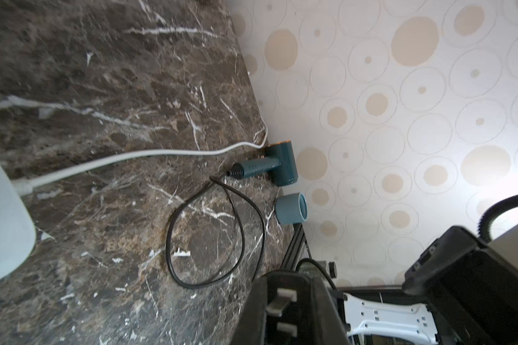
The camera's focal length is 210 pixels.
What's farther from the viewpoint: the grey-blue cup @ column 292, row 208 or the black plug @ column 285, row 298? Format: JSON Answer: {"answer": "grey-blue cup"}
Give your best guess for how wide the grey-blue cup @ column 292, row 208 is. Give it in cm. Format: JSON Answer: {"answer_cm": 9.0}
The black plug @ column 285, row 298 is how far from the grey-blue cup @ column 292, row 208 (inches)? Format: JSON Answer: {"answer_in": 18.4}
